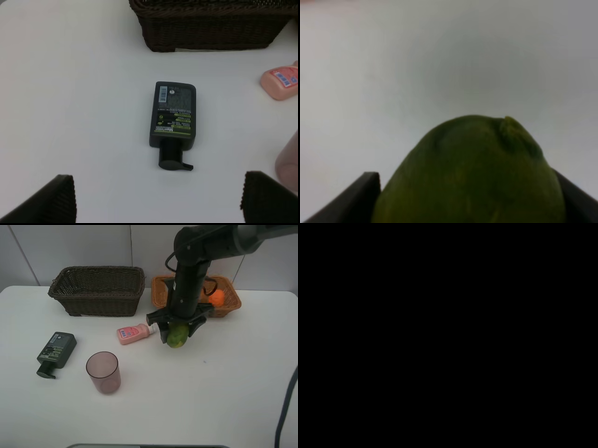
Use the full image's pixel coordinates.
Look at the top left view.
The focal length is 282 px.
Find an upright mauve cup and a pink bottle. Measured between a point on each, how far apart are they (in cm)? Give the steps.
Upright mauve cup: at (289, 160), depth ≈ 35.8 cm
Pink bottle: at (281, 82), depth ≈ 44.5 cm
Difference across the image ≈ 11.1 cm
Depth difference = 44.5 − 35.8 = 8.7 cm
Total distance = √(difference across the image² + depth difference²) = √(11.1² + 8.7²) = 14.1 cm
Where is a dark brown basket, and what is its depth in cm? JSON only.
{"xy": [210, 27], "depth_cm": 47.2}
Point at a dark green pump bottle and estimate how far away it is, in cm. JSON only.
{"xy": [173, 121], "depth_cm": 39.8}
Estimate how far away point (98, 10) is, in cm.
59.1
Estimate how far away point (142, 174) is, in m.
0.39
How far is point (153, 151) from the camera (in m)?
0.41
